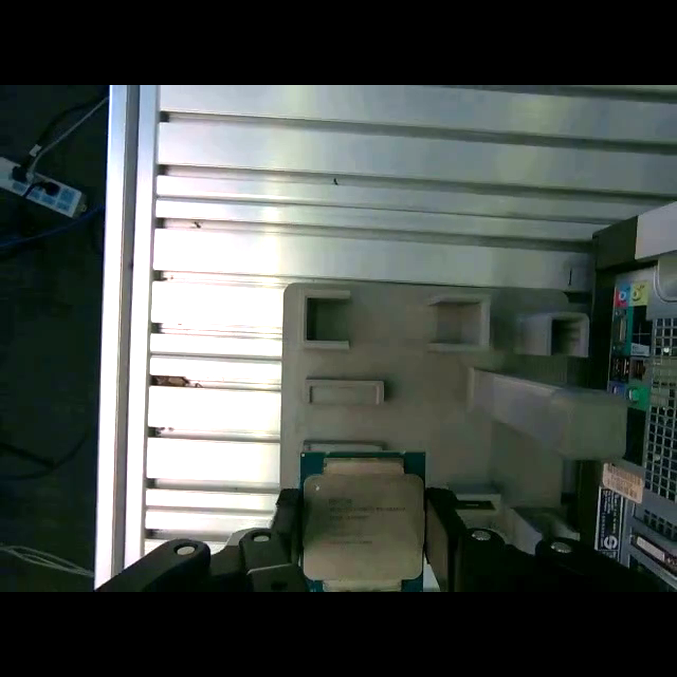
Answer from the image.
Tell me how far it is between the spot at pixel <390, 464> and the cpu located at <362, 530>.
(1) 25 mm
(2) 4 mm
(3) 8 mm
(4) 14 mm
1
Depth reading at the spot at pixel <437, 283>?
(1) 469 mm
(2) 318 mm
2
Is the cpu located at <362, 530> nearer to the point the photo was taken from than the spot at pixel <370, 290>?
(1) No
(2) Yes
2
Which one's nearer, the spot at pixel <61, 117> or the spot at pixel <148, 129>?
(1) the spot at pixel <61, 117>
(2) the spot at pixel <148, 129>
2
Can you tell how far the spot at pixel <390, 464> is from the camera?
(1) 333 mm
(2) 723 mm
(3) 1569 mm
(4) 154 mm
4
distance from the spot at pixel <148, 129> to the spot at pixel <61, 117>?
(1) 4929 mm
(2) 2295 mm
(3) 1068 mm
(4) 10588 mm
3
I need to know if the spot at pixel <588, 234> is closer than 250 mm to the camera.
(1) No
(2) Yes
1
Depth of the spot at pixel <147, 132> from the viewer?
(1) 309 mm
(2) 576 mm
1
